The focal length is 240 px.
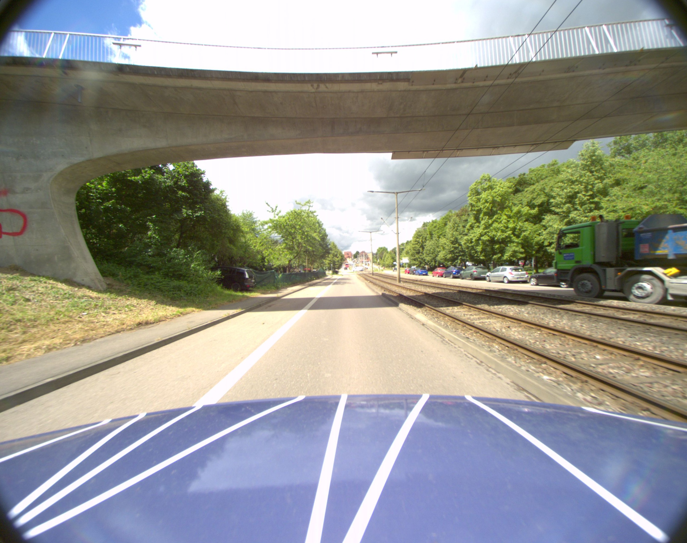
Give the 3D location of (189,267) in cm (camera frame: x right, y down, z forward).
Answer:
(-836, -37, 1296)

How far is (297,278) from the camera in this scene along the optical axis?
27.9 m

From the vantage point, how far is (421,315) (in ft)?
25.0

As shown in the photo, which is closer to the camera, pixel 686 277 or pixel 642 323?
pixel 642 323

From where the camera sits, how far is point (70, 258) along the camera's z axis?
8801mm

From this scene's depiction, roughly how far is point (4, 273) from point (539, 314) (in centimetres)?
1784

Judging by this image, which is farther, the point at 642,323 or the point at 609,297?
the point at 609,297

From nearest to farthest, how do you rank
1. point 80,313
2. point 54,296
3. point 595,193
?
point 80,313 < point 54,296 < point 595,193

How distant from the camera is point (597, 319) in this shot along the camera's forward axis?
6.59 metres

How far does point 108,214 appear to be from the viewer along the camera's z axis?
1274cm

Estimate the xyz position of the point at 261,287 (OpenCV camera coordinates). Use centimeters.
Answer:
(-669, 103, 1935)

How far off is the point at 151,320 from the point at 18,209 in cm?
658

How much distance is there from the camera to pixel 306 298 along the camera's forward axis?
15.0 meters

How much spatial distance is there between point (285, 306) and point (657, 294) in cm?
1356

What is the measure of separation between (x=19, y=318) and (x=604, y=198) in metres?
28.7

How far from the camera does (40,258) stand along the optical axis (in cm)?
866

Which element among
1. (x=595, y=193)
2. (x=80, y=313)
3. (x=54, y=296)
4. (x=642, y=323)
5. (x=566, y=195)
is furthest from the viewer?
(x=566, y=195)

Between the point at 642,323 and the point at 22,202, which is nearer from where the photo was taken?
the point at 642,323

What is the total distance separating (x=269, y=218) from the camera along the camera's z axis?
74.2 ft

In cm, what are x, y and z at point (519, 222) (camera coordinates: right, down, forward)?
(1905, -560, 2626)

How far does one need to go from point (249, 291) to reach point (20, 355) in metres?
12.5

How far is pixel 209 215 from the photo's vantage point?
15.2 meters

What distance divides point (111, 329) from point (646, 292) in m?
16.2
